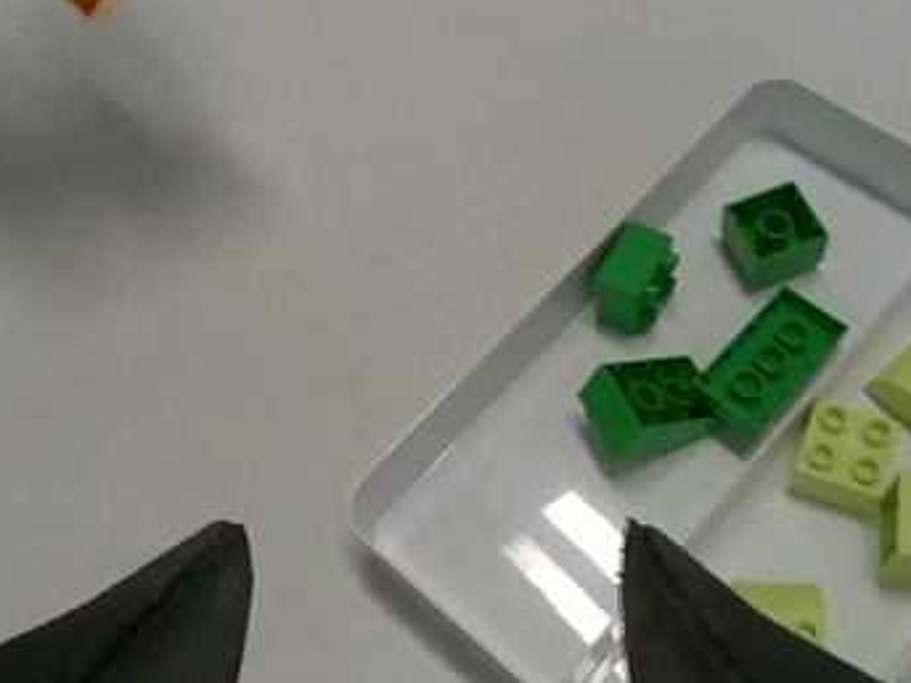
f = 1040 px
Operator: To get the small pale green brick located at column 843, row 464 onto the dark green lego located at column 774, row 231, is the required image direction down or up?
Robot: up
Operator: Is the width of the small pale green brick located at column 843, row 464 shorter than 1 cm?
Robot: nope
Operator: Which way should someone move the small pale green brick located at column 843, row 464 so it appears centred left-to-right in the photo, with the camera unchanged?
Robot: left
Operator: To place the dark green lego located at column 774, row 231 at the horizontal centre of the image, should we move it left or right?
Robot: left
